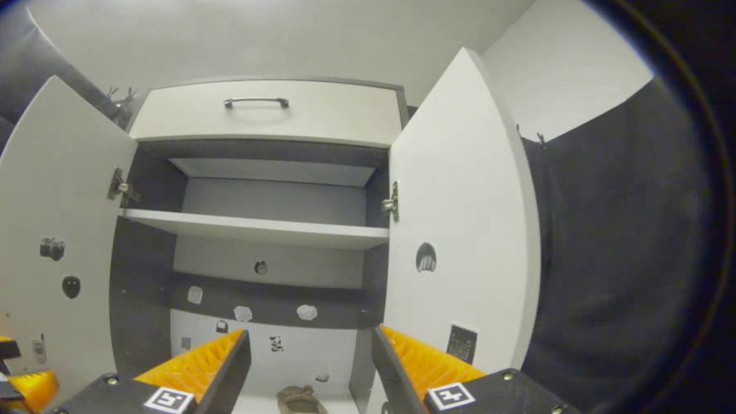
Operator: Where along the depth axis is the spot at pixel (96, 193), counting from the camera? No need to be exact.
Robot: around 24 centimeters
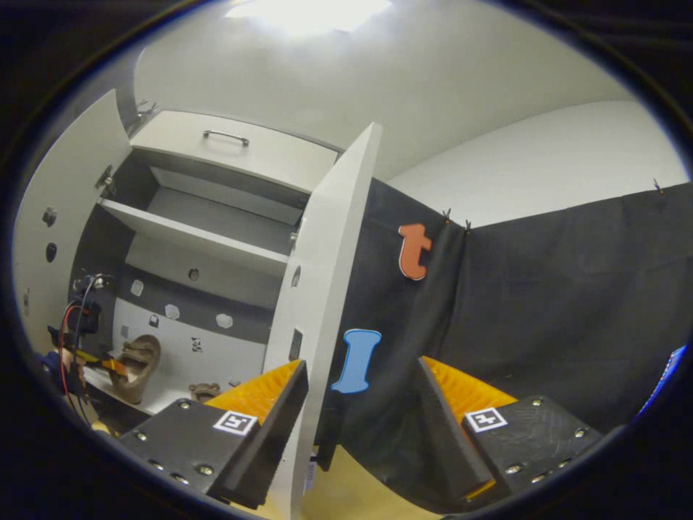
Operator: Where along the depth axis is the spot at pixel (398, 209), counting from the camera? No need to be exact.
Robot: around 100 centimeters
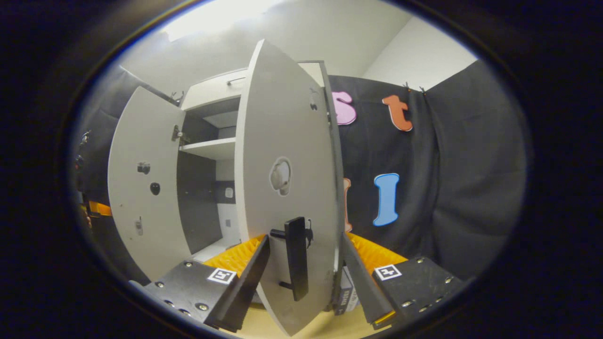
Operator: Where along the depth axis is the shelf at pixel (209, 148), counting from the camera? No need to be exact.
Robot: around 45 centimeters
